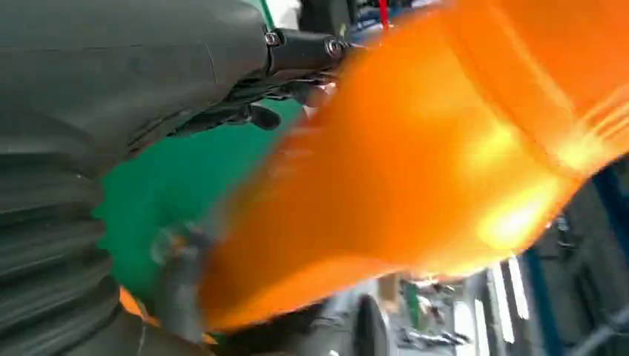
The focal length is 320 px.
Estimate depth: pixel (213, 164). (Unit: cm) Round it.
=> About 52 centimetres
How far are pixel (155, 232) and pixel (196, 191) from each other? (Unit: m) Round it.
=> About 0.09 metres
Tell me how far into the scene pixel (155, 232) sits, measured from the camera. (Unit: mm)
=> About 404 millimetres
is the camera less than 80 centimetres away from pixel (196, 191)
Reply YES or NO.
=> YES
